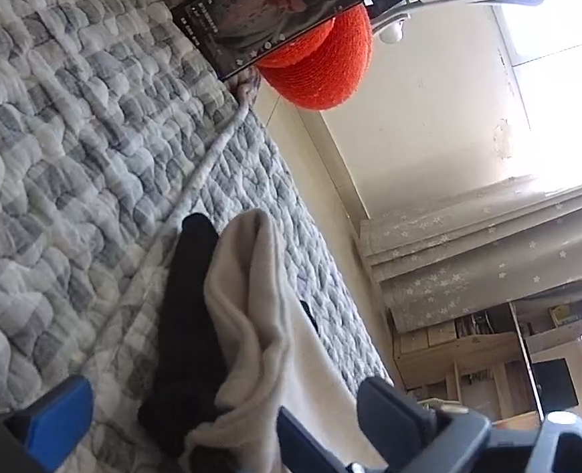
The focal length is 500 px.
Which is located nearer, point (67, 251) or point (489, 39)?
point (67, 251)

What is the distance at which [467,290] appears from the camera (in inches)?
98.54

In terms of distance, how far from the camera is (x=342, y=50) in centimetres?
46.5

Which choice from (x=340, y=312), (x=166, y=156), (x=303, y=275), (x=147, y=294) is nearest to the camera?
(x=147, y=294)

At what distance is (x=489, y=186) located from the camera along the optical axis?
233.3cm

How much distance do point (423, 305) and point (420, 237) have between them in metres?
0.420

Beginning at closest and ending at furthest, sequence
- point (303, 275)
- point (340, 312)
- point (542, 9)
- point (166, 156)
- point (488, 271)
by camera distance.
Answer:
point (166, 156), point (303, 275), point (340, 312), point (542, 9), point (488, 271)

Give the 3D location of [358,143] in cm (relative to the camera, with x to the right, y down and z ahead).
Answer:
(33.8, -45.9, 244.2)

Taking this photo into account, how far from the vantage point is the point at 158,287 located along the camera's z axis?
0.729ft

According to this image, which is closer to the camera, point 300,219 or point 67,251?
point 67,251

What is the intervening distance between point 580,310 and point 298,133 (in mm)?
1966

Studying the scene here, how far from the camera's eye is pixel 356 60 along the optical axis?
1.601 ft

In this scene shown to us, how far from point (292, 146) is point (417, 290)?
102.3cm

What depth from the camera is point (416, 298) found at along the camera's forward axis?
2.550m

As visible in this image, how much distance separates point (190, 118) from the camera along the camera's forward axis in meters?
0.329

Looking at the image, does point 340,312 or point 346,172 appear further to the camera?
point 346,172

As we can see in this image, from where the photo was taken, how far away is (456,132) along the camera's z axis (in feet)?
7.716

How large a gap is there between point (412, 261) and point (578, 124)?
1151 millimetres

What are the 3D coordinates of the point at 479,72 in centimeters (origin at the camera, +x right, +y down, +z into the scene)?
(91.6, -77.9, 218.2)

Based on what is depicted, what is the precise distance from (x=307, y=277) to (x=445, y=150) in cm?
218.1

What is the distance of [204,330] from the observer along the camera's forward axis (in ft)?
0.680

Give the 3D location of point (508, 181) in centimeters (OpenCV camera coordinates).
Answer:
(106.9, -27.5, 228.2)

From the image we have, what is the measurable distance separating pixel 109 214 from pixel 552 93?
2.502 m
